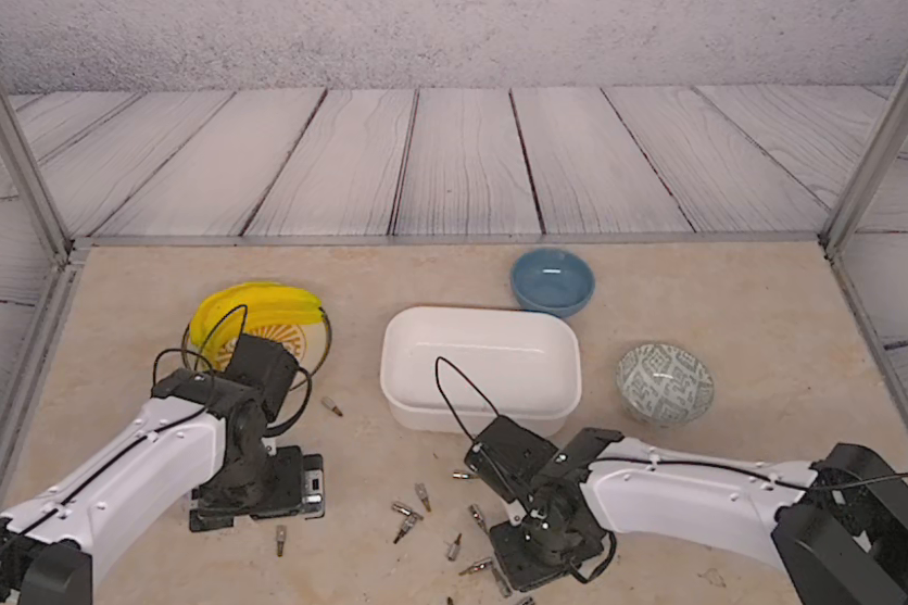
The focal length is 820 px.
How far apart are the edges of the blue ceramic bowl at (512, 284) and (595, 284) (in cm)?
11.6
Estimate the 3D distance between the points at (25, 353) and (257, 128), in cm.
45.7
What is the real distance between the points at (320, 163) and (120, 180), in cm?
29.7
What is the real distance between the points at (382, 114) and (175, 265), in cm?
38.4
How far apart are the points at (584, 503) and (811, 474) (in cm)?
17.9
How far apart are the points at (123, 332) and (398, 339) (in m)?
0.387
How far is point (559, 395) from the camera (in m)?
1.047
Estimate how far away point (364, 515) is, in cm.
95.2
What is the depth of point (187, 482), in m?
0.597
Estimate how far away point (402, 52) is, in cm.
104.4
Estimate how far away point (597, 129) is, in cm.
113.0
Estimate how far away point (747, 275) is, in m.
1.203
